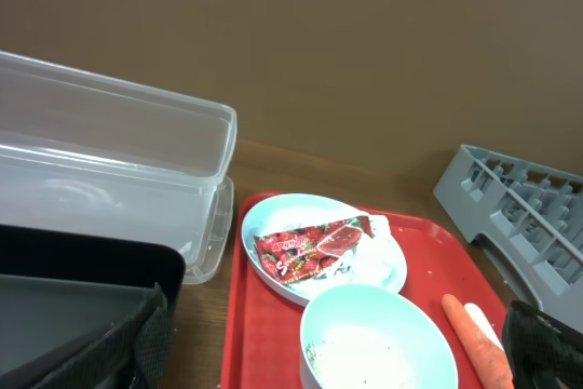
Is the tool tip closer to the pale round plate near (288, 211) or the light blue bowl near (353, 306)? the light blue bowl
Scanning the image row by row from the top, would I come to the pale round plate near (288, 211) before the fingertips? yes
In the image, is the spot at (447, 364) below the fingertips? yes
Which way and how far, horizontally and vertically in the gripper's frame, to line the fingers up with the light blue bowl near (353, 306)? right by 16 mm, then down by 145 mm
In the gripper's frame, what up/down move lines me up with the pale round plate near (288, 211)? down by 131 mm
